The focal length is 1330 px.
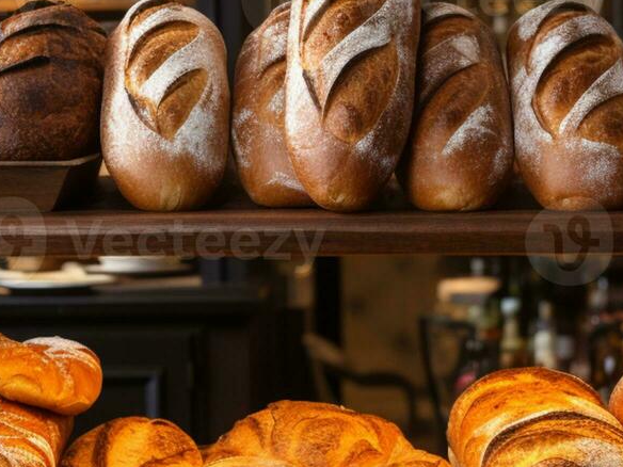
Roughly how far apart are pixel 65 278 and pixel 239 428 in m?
1.85

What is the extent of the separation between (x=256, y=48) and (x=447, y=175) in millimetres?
275

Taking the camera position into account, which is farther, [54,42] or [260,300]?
[260,300]

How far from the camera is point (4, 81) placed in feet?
4.30

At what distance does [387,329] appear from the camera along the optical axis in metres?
5.44

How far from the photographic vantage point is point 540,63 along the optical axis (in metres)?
1.33

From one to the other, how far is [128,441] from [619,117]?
2.28ft

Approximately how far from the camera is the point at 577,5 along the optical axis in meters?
1.42

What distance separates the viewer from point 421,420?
210 inches

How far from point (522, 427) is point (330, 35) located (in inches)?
17.7

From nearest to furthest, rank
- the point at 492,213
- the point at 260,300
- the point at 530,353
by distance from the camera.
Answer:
the point at 492,213 < the point at 260,300 < the point at 530,353

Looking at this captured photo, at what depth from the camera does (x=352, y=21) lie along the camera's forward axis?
1.29 metres

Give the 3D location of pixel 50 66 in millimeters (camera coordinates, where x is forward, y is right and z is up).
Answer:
(1332, -258, 165)

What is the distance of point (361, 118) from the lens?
124 centimetres

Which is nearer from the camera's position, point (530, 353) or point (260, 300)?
point (260, 300)

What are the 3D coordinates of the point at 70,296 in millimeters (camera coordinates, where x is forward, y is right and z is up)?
(3286, -591, -157)

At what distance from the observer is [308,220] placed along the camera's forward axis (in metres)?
1.25

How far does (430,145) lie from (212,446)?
53 centimetres

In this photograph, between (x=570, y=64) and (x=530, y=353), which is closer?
(x=570, y=64)

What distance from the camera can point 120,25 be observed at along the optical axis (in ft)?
4.73

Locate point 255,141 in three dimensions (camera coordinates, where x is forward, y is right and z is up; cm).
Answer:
(134, -6, 9)

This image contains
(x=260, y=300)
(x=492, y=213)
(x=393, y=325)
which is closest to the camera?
(x=492, y=213)

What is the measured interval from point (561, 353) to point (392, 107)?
2.83 m
